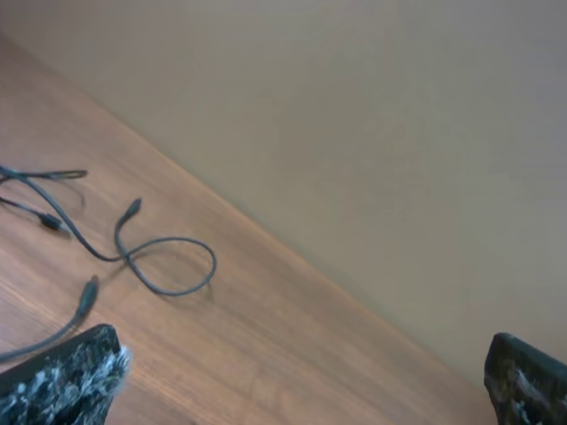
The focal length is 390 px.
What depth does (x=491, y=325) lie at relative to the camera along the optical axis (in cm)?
69.6

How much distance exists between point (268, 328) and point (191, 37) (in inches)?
17.53

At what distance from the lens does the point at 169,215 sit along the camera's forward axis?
1.775ft

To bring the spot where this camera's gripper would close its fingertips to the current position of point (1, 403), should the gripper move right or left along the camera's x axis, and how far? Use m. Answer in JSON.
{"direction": "left", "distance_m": 0.050}

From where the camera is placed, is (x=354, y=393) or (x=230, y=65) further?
(x=230, y=65)

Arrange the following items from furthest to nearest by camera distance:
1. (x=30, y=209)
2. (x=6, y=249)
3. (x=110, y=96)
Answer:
(x=110, y=96) > (x=30, y=209) > (x=6, y=249)

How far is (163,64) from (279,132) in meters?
0.21

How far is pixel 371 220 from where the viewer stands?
2.154 ft

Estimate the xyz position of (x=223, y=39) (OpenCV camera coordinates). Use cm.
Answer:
(-9.0, -26.2, 58.7)

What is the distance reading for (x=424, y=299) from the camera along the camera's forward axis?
2.289 ft

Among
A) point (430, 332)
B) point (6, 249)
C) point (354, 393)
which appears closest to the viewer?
point (6, 249)

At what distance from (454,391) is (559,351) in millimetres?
226

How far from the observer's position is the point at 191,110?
2.086 feet

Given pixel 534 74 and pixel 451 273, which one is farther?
pixel 451 273

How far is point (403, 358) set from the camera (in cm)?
64.9

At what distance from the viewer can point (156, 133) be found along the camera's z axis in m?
0.66

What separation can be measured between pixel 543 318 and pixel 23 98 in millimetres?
912

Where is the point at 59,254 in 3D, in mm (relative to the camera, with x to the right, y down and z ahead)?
(-218, 41, 386)

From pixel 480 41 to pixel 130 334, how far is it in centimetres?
57.9

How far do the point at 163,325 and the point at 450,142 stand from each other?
1.591ft

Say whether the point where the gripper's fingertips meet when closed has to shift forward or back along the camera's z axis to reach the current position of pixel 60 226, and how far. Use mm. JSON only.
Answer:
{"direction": "forward", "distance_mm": 318}

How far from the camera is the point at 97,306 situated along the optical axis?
1.210 feet

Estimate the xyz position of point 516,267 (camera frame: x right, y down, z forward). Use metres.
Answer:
(0.411, 0.097, 0.646)

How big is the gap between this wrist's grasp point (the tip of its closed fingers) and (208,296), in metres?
0.39

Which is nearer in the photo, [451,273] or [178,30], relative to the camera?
[178,30]

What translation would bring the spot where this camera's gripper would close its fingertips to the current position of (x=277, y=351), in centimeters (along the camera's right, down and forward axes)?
(-1.3, 13.7, 37.8)

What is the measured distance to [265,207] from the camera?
0.68m
